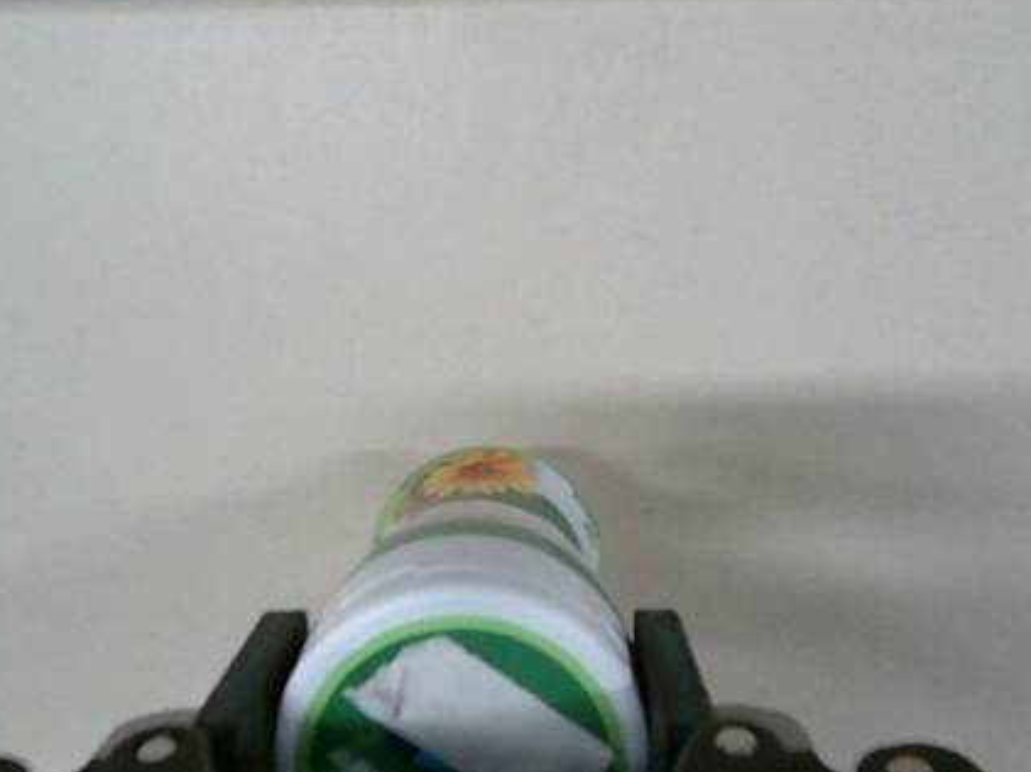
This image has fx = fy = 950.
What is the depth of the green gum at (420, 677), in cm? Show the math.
True size ≈ 4.6 cm
Edges: (290, 677), (633, 677)
Size in pixels = 633 - 290 = 343 px
Distance = focal length × true size / size in pixels = 950 × 4.6 / 343 = 12.7 cm
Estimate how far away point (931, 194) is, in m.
0.238
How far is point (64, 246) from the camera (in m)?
0.248
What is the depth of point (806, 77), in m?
0.237
